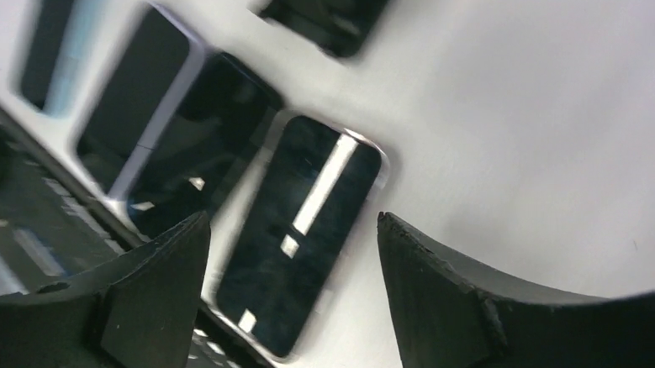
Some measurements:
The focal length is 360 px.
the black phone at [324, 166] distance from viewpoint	212 mm
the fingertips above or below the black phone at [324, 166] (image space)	Below
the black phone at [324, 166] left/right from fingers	Right: 18 mm
